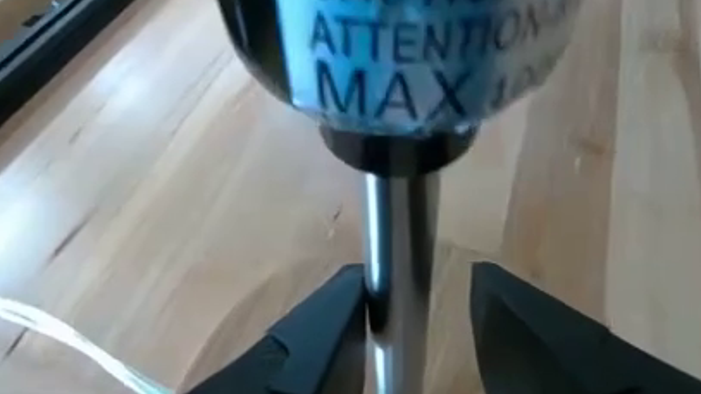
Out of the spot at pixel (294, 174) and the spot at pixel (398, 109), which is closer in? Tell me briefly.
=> It's the spot at pixel (398, 109).
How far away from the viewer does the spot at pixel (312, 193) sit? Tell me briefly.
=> It's roughly 10.4 in from the lens.
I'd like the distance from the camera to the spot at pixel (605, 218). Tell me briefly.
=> 9.4 in or so.
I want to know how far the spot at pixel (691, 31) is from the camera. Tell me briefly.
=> It's roughly 12.6 in from the lens.
